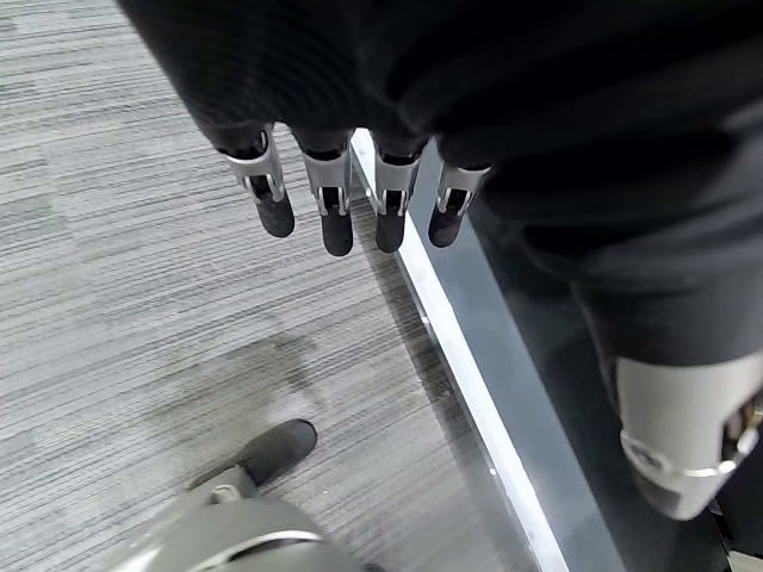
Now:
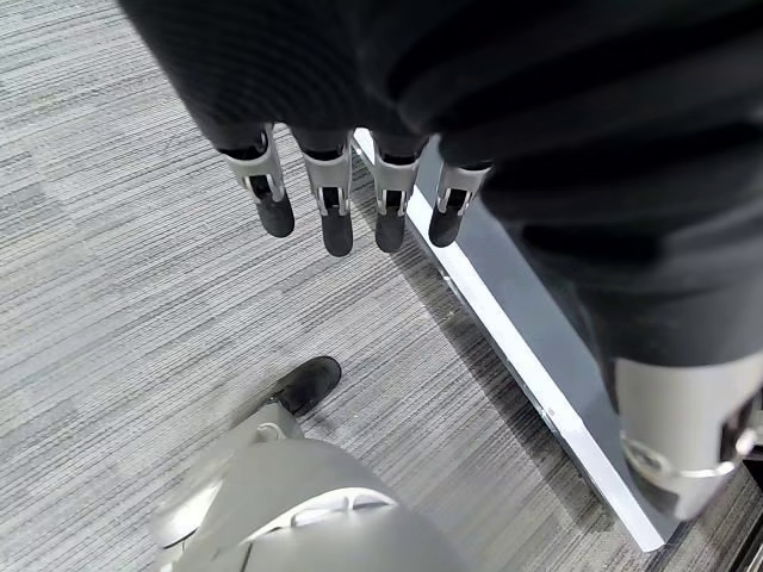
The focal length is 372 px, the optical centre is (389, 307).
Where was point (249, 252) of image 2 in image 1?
[251, 298]
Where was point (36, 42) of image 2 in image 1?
[75, 47]
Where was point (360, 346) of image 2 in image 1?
[345, 415]
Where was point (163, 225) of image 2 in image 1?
[168, 259]
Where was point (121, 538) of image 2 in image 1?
out of view
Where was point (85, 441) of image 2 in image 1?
[36, 479]
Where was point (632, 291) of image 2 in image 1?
on the gripper
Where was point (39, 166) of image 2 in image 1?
[52, 176]
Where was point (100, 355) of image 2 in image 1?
[72, 387]
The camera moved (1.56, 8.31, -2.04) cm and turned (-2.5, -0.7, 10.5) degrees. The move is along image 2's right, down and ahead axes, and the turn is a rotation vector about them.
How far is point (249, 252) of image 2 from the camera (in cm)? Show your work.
Match in image 1: (251, 298)
Lens distortion: small
Corrected for the turn = (251, 298) rotated by (2.5, 0.7, -10.5) degrees = (255, 307)
Parallax in y = 307 - 252 = 55 px
Pixels from centre = 307 - 307 = 0 px
Depth = (focal length × move down - pixels from centre × move ahead) / parallax = (372 × 8.31 - 0 × (-2.04)) / 55 = (3091.32 - 0) / 55 = 3091.32 / 55 = 56.2 cm
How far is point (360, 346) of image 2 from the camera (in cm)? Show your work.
Match in image 1: (345, 415)
Lens distortion: small
Corrected for the turn = (345, 415) rotated by (2.5, 0.7, -10.5) degrees = (369, 403)
Parallax in y = 403 - 346 = 57 px
Pixels from centre = 403 - 307 = 96 px
Depth = (focal length × move down - pixels from centre × move ahead) / parallax = (372 × 8.31 - 96 × (-2.04)) / 57 = (3091.32 - (-195.84)) / 57 = 3287.16 / 57 = 57.7 cm
